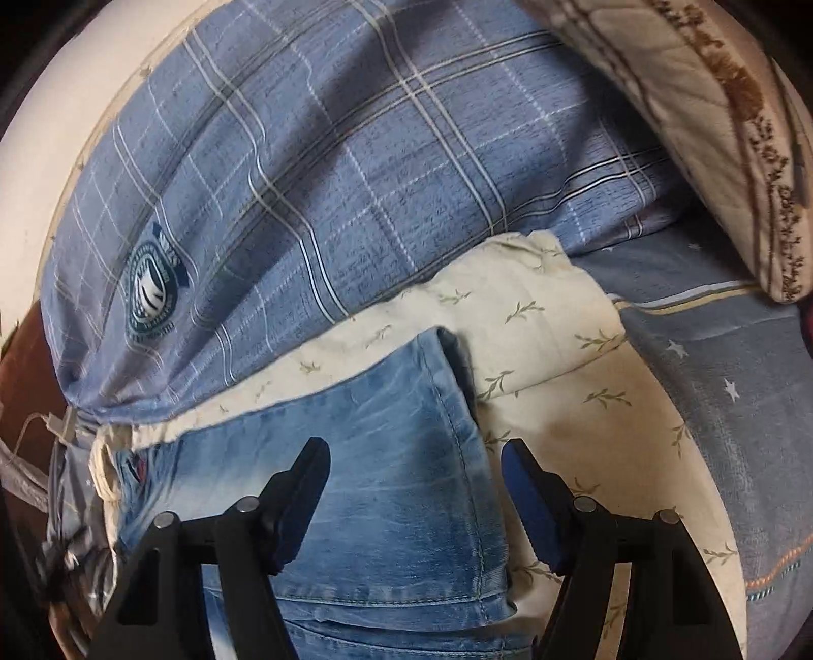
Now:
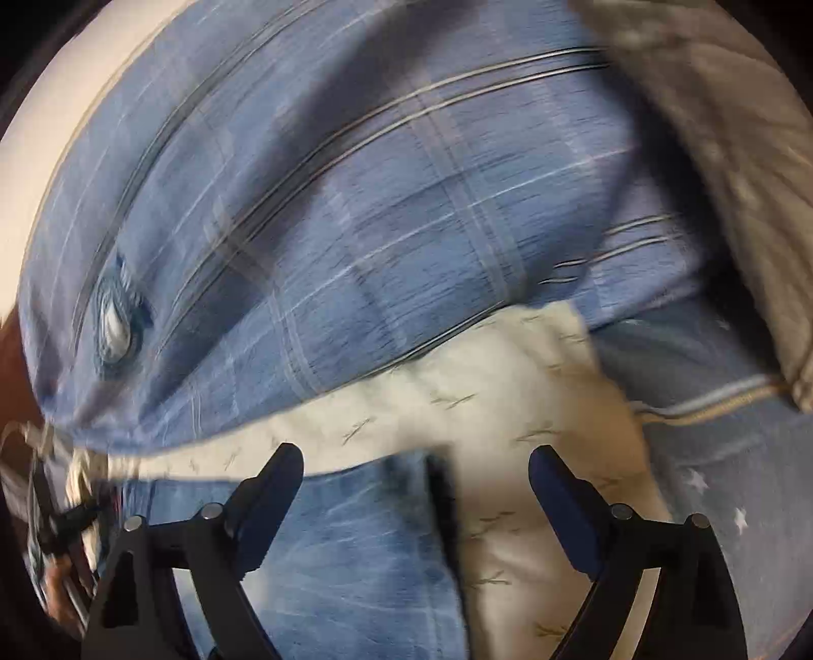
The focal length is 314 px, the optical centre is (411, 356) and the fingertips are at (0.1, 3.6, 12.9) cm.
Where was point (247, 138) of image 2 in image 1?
[281, 114]
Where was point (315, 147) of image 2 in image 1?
[339, 119]
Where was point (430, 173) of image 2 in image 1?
[429, 134]
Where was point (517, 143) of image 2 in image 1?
[494, 107]
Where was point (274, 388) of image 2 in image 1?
[305, 314]
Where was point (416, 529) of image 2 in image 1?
[440, 397]
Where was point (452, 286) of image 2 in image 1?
[450, 215]
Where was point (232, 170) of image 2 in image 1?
[269, 139]
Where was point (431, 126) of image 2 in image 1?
[428, 99]
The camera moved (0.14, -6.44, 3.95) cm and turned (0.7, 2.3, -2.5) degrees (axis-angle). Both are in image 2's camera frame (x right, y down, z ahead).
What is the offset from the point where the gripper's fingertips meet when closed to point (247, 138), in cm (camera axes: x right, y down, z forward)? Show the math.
Match in image 1: (281, 114)
Lens distortion: too large to triangulate
Depth ≈ 16.2 cm
Right of the camera ≈ -11.8 cm
Down from the camera ≈ -15.7 cm
Offset = (right, down, depth) - fingertips = (-11.8, -15.7, 16.2) - (0.1, 3.6, 12.9) = (-11.9, -19.3, 3.3) cm
Would closing now pinch that exact spot? no
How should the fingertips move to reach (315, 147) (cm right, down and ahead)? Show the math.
Match in image 1: (339, 119)
Lens distortion: too large to triangulate
Depth ≈ 16.2 cm
Right of the camera ≈ -6.2 cm
Down from the camera ≈ -13.4 cm
Offset = (right, down, depth) - fingertips = (-6.2, -13.4, 16.2) - (0.1, 3.6, 12.9) = (-6.3, -17.0, 3.3) cm
Would closing now pinch that exact spot? no
